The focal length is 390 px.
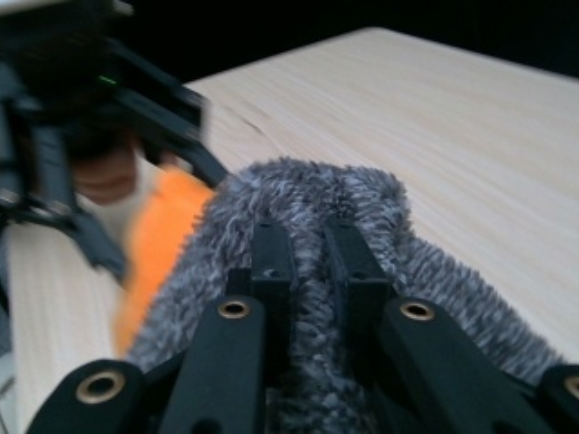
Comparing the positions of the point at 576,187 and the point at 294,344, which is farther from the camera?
the point at 576,187

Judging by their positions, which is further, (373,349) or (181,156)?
(181,156)

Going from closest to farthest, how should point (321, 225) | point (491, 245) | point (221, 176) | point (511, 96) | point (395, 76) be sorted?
1. point (321, 225)
2. point (221, 176)
3. point (491, 245)
4. point (511, 96)
5. point (395, 76)

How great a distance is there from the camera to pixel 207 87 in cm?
54.5

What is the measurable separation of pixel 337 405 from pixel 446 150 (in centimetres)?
34.6

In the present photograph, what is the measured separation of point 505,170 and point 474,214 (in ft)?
0.227

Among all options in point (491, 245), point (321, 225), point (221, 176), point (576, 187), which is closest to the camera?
point (321, 225)

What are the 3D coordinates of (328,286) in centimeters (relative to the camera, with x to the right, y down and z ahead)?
(0.8, 1.5, 8.7)

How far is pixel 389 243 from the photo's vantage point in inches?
4.03

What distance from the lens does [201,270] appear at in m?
0.090

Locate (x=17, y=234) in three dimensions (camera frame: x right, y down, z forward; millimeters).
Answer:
(-239, 15, 327)

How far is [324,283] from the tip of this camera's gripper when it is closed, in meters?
0.027

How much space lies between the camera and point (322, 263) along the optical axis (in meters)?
0.092

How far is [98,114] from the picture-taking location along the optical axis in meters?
0.195

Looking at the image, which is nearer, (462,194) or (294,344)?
(294,344)

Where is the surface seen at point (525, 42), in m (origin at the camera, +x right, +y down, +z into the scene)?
(0.820, -0.609, 1.423)

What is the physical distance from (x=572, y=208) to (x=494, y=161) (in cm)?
7.4

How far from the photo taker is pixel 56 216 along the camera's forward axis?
0.524ft

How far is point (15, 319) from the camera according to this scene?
0.256m

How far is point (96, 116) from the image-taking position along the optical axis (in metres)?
0.195

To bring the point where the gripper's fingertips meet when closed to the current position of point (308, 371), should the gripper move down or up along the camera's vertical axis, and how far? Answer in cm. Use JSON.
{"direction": "down", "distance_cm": 2.3}

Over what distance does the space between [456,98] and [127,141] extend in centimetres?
37.6

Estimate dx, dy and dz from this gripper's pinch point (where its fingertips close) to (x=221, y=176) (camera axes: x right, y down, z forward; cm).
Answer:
(-3.2, -2.5, 6.8)

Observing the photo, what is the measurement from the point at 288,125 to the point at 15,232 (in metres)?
0.289

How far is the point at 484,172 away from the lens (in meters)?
0.346

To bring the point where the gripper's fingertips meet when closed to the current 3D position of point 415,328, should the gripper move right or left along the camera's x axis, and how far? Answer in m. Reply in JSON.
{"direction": "right", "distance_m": 0.019}

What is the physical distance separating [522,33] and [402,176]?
1401mm
